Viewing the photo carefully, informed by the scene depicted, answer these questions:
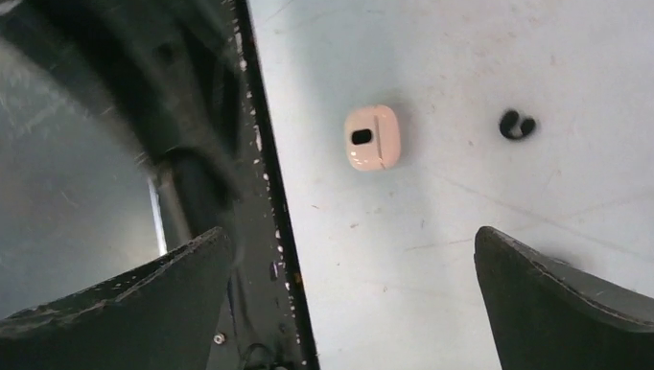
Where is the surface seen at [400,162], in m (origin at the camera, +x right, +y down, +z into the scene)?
(0.063, -0.019, 0.348)

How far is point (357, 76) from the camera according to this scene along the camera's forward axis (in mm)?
366

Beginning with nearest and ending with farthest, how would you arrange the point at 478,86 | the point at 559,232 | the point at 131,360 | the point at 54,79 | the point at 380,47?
the point at 131,360, the point at 54,79, the point at 559,232, the point at 478,86, the point at 380,47

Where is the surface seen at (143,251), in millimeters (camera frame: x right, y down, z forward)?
(-181, 66, 419)

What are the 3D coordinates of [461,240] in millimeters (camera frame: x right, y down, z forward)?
(109, 45, 328)

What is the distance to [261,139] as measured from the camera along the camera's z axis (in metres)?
0.39

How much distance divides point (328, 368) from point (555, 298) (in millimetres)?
306

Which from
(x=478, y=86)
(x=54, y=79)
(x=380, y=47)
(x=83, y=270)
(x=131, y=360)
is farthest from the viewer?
(x=83, y=270)

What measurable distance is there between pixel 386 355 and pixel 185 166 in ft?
0.78

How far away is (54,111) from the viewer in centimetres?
47.0

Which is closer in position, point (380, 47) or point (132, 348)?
point (132, 348)

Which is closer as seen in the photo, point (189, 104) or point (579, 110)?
point (189, 104)

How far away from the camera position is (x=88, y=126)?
45.4 centimetres

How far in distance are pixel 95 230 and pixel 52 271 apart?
0.07 meters

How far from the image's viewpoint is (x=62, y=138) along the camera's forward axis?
46.3cm

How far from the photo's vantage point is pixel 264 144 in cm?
39.5

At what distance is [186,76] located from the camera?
0.19 m

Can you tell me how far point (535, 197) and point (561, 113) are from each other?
0.07 m

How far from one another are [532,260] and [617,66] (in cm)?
28.3

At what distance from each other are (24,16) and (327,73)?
0.799 ft

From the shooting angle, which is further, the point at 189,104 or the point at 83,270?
the point at 83,270

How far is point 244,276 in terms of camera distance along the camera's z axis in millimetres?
384

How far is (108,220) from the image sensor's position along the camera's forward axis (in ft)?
1.43
